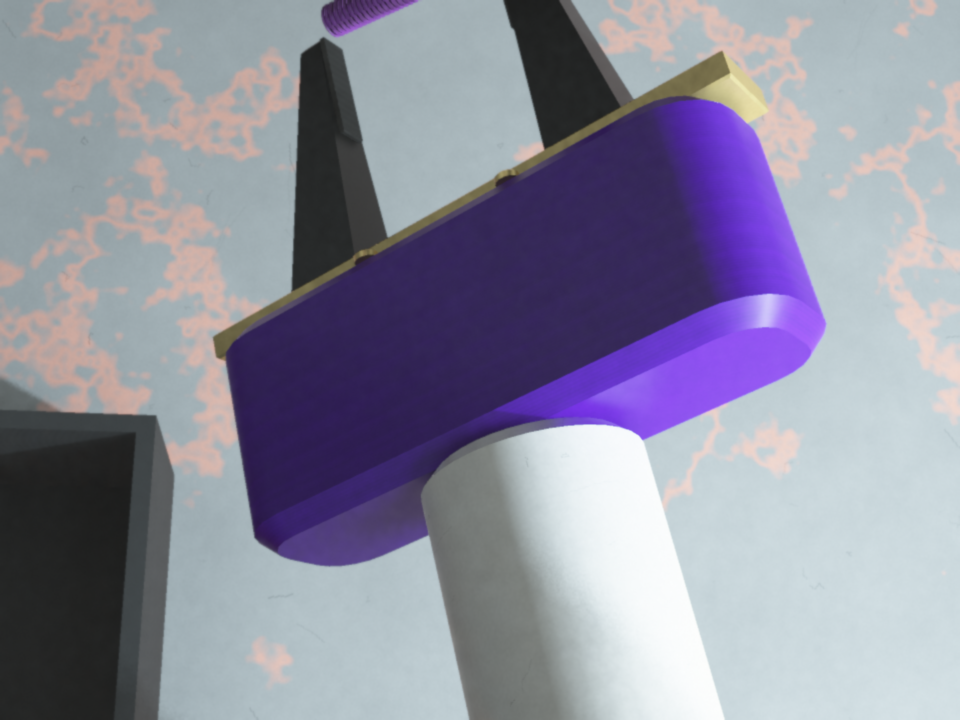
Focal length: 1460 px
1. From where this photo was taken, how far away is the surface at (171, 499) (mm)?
493 mm, roughly.
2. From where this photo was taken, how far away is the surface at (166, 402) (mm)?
510 mm, roughly.
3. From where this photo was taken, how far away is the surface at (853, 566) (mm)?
522 mm, roughly.
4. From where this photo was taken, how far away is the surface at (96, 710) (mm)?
472 mm, roughly.
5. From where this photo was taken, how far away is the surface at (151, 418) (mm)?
431 mm, roughly.
